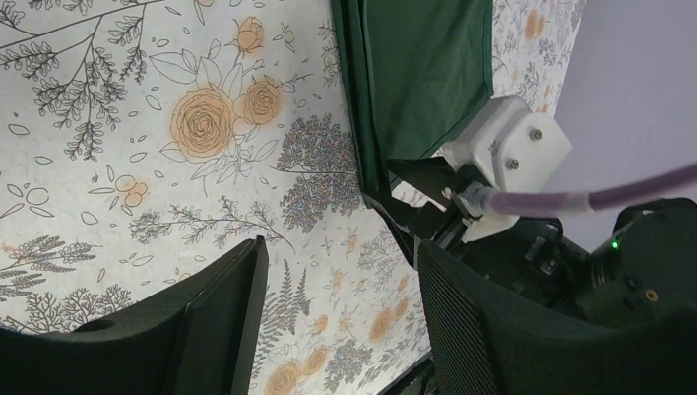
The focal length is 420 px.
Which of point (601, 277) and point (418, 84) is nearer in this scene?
point (601, 277)

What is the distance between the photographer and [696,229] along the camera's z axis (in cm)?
18.0

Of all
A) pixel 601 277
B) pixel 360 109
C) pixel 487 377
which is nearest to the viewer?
pixel 487 377

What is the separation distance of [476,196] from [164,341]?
0.517 ft

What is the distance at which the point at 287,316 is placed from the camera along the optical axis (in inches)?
13.35

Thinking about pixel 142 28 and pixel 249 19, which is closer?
pixel 142 28

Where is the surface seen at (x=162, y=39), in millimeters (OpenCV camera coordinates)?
(-89, -75, 199)

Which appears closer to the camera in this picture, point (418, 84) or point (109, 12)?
point (109, 12)

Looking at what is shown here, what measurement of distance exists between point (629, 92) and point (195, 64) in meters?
0.803

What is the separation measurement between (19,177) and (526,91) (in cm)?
61.5

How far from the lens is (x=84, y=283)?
205 millimetres

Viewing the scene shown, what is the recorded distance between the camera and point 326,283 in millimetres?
368

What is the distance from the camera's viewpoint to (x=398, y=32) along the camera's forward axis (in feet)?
1.084

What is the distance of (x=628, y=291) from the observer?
17.8 cm

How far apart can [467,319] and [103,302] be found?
0.654ft

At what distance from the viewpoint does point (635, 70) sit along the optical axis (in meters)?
0.743

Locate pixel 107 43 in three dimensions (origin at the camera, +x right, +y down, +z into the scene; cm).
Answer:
(-10.5, -6.7, 18.2)

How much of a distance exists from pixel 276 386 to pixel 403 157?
22.8cm

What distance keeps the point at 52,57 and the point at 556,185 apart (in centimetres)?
87.3

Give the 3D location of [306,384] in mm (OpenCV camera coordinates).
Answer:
(-39, 173, 393)

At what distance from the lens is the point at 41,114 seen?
0.171 meters

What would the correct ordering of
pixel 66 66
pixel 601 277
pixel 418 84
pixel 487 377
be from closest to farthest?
pixel 487 377 < pixel 66 66 < pixel 601 277 < pixel 418 84

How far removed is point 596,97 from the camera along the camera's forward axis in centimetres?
78.7
